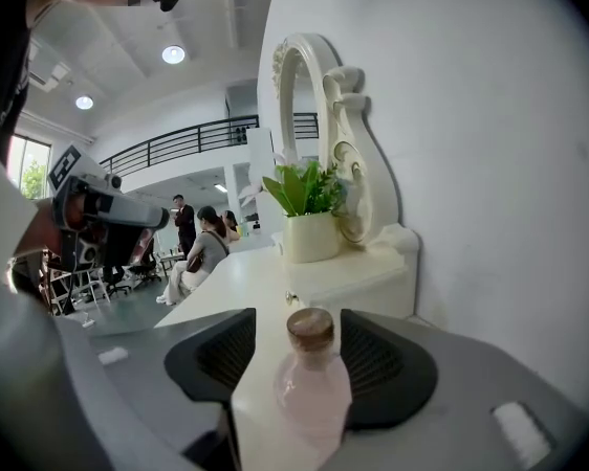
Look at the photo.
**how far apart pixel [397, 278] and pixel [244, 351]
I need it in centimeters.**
18.6 cm.

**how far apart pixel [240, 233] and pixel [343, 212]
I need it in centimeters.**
202.3 cm.

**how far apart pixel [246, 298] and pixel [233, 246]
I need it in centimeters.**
134.6 cm.

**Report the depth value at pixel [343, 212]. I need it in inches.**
10.5 in.

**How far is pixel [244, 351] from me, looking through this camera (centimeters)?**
7.7 cm.

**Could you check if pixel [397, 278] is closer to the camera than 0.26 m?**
Yes.

